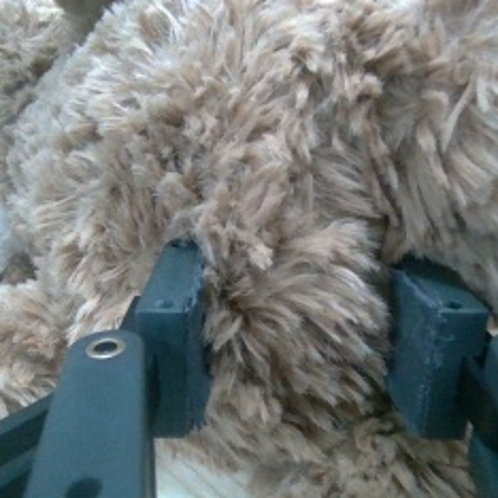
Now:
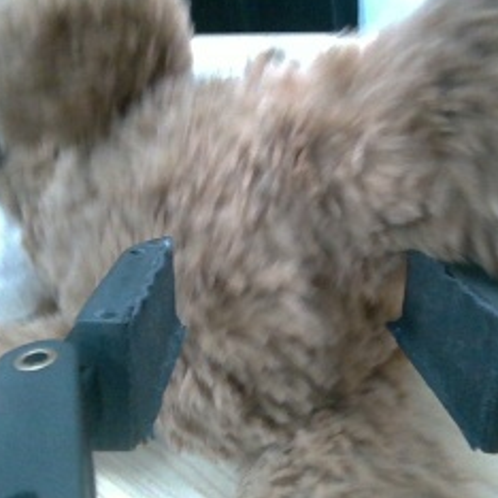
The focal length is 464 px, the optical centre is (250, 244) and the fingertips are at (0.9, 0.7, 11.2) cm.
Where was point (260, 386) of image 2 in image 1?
[296, 383]
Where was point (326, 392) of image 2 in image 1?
[382, 393]
